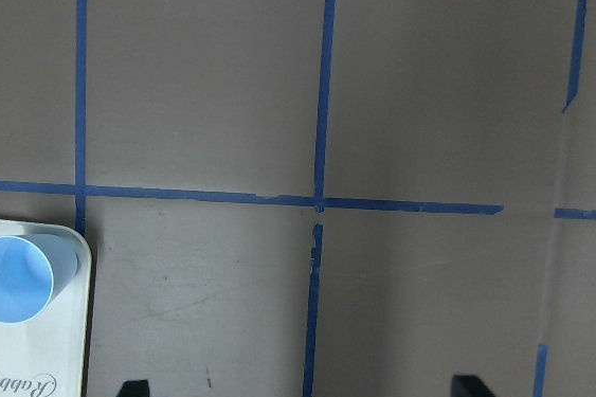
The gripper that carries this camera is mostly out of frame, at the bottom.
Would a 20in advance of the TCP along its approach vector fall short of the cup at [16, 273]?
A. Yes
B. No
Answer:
B
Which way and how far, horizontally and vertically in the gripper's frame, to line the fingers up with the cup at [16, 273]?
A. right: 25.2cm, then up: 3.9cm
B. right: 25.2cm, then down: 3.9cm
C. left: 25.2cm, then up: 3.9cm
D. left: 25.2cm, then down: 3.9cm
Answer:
D
